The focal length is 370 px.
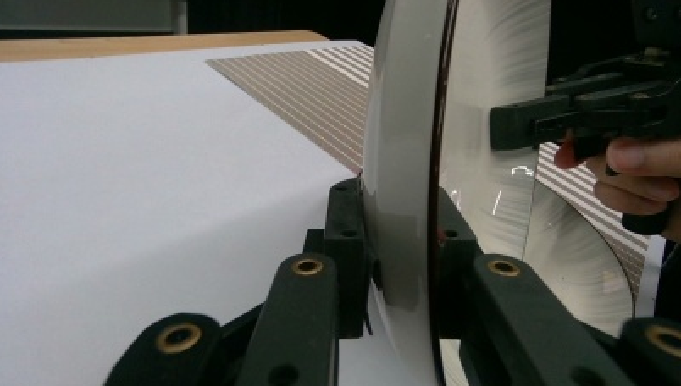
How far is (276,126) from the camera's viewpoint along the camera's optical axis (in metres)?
0.34

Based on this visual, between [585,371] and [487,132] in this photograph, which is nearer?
[585,371]

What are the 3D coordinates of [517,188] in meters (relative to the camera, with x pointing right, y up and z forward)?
(0.101, 0.002, 0.207)

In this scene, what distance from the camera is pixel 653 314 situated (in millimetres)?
266

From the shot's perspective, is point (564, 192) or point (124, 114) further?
point (564, 192)

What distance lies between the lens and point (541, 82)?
0.648 ft

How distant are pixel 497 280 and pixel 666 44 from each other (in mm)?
222

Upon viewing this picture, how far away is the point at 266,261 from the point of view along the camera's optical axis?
0.715ft

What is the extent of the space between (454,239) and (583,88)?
0.603ft

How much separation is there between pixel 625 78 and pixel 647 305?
0.18 meters

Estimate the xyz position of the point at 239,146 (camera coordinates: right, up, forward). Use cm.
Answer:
(-8.2, 3.8, 30.1)

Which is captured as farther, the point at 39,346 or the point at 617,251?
the point at 617,251

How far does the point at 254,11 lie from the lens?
142.6cm

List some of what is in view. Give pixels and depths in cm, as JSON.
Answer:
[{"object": "plate", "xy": [404, 117], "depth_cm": 7.2}]

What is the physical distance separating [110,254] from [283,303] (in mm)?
176

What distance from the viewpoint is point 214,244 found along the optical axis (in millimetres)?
218

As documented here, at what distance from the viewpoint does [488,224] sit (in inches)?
8.00

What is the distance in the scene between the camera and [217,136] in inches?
11.98
